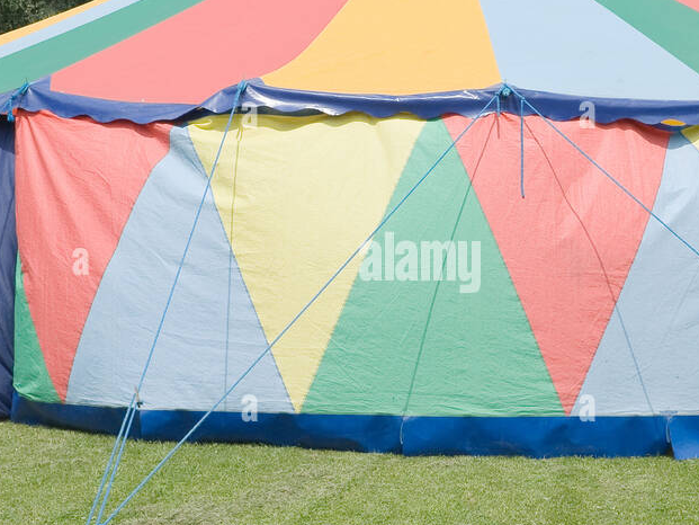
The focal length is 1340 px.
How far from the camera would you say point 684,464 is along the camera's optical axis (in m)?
6.10

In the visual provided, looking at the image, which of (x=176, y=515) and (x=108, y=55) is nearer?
(x=176, y=515)

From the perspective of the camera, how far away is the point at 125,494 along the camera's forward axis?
18.6 ft

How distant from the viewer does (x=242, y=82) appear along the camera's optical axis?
6295 millimetres

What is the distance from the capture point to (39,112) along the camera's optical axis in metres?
6.66

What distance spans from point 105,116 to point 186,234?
694mm

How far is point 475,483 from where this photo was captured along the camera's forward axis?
229 inches

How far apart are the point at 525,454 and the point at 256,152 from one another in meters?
1.90

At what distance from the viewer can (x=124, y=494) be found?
566 centimetres

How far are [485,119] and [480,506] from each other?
186 cm

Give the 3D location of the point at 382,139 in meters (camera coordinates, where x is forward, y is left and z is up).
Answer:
(6.33, -0.16, 0.58)

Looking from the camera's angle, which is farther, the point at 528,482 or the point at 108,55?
the point at 108,55

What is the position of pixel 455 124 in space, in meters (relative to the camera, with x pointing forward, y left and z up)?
(6.30, -0.50, 0.65)

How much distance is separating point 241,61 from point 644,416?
2631 mm

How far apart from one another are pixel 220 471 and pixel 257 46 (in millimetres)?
2235

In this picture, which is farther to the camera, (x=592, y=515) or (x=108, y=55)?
(x=108, y=55)

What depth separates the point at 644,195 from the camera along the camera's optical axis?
6274 millimetres

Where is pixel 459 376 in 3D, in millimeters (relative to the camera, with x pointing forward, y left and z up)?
(6188, -512, -530)

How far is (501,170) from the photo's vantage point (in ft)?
20.6

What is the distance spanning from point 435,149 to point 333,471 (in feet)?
5.14

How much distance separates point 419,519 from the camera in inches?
209
